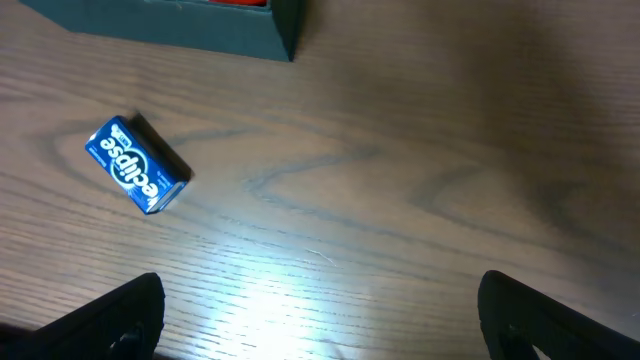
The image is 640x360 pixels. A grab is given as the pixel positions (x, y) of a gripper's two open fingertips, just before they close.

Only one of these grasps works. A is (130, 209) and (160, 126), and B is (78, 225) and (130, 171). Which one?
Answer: A

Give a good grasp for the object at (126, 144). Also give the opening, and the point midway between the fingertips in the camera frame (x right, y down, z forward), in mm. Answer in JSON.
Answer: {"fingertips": [[119, 189], [167, 141]], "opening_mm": 58, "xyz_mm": [-145, -11, 270]}

